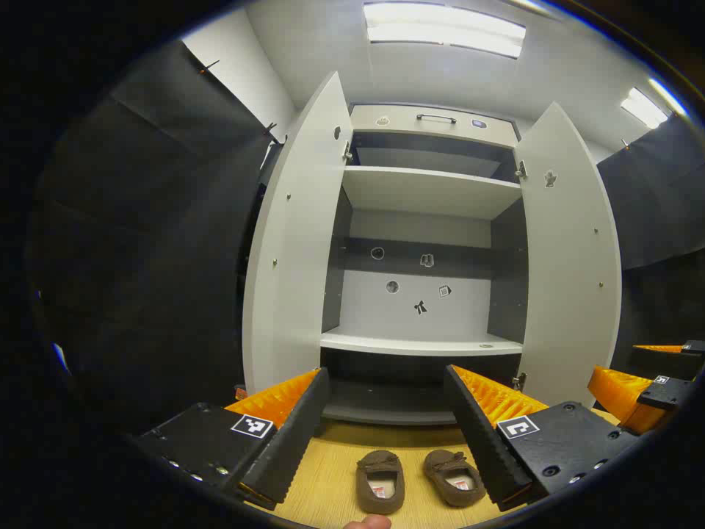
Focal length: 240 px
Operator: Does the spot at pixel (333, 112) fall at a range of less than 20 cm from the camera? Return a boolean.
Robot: False
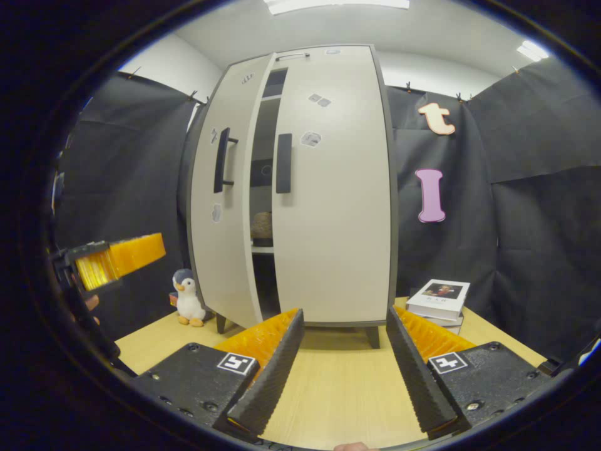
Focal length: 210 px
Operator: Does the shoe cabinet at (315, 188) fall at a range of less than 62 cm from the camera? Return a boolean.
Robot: True
